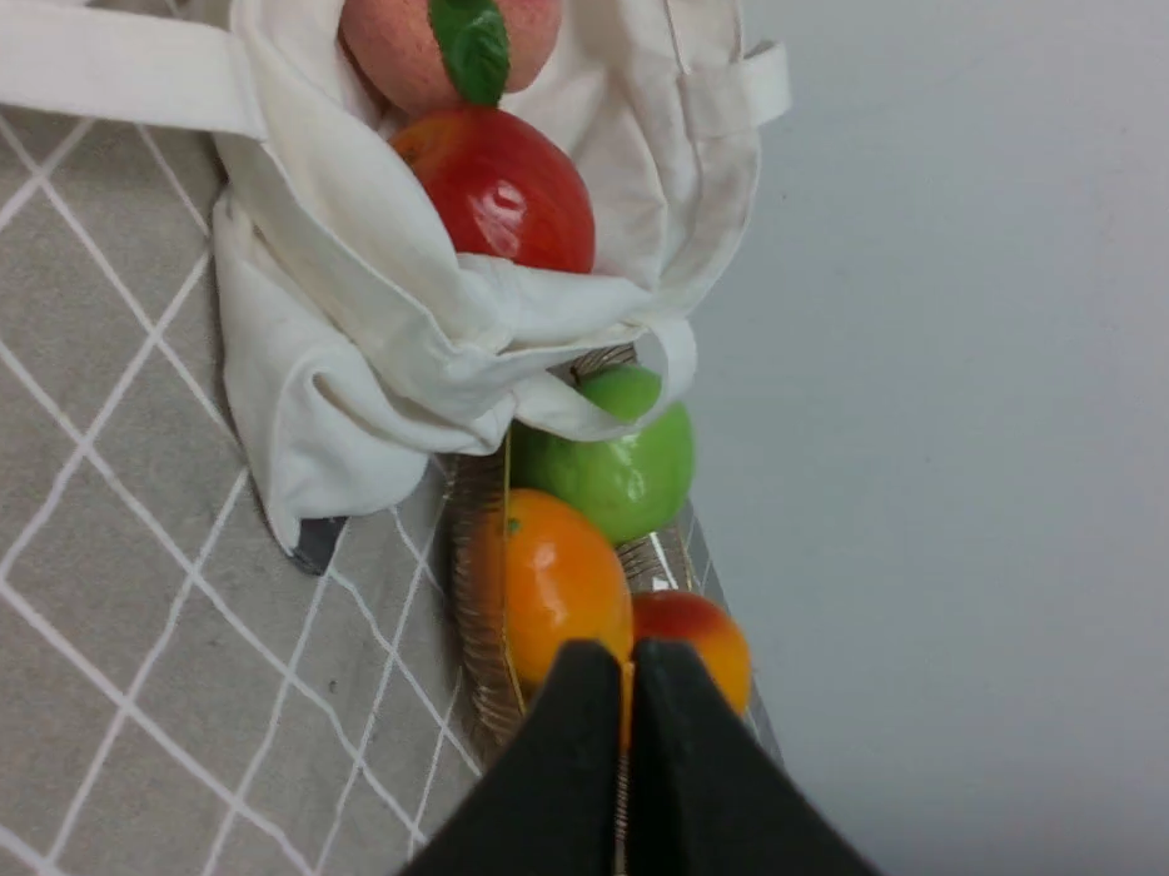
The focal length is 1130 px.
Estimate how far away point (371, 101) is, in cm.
39.5
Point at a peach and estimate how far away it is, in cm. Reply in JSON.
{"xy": [388, 35], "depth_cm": 36.7}
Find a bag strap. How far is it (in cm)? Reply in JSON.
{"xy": [38, 54], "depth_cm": 22.3}
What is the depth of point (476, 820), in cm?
8.1
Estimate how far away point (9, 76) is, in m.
0.217
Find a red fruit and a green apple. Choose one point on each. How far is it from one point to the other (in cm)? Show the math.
Red fruit: at (506, 189), depth ≈ 34.6 cm
Green apple: at (622, 479), depth ≈ 44.7 cm
Offset in the image plane ≈ 10.0 cm
Depth offset = 44.7 − 34.6 = 10.1 cm
Straight-line distance = √(offset in the image plane² + depth offset²) = √(10.0² + 10.1²) = 14.2 cm
